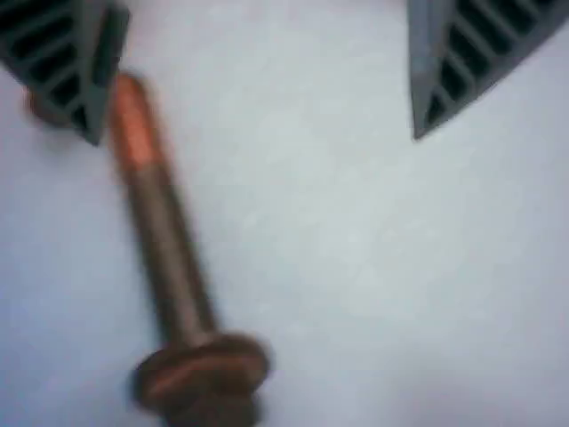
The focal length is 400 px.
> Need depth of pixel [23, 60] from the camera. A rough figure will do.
Approximately 65 millimeters.
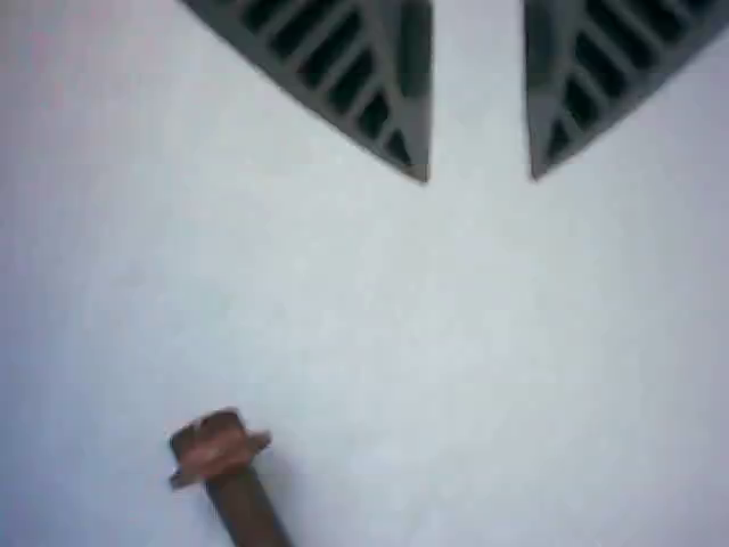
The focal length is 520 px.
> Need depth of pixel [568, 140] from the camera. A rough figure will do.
Approximately 86 millimeters.
